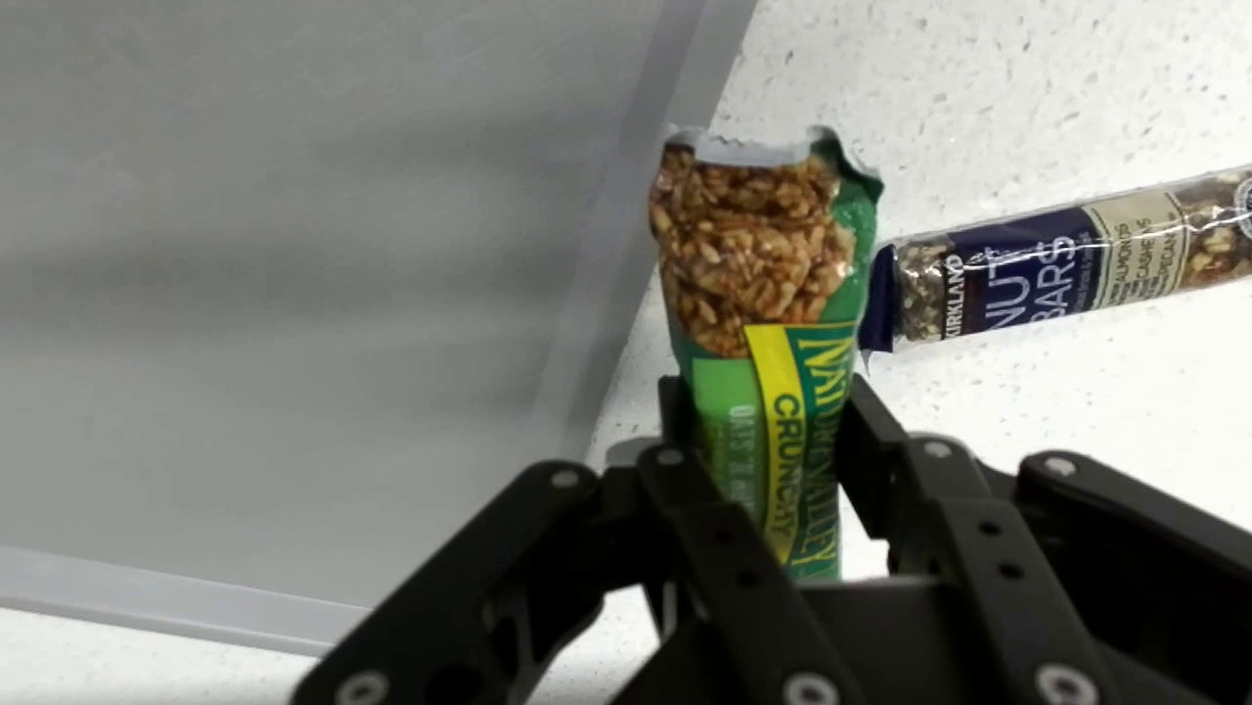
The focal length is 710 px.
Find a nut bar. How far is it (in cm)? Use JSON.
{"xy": [1140, 246], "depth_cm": 20.6}
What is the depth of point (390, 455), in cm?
27.0
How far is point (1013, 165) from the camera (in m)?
0.212
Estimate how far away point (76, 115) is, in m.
0.197
